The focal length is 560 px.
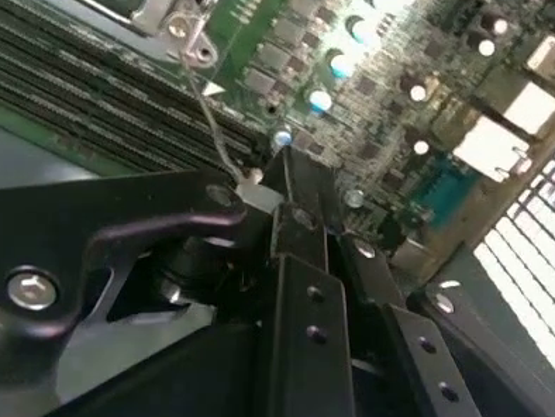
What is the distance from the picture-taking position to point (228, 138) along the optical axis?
0.720ft

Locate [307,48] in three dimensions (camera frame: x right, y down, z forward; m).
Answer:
(0.011, -0.059, 0.208)

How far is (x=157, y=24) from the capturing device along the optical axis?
19.5 cm

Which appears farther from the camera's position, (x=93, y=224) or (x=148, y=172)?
(x=148, y=172)

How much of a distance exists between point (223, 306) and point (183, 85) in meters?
0.118

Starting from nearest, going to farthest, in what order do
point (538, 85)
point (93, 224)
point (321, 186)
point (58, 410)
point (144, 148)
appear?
point (58, 410), point (93, 224), point (321, 186), point (538, 85), point (144, 148)

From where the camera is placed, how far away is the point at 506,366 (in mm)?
108

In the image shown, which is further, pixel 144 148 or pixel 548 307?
pixel 144 148

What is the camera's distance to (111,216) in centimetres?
9.2

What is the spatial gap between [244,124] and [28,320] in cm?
16.0

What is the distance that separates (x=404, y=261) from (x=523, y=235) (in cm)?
4.8

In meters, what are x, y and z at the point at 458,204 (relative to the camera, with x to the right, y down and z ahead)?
(0.073, -0.001, 0.228)

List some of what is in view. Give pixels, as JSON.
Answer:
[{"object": "thin wire socket lever", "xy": [217, 128]}]

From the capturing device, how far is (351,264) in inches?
4.80

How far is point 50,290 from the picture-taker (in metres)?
0.072

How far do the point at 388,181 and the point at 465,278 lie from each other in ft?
0.171

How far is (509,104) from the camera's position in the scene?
195mm

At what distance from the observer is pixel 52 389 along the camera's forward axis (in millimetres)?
72
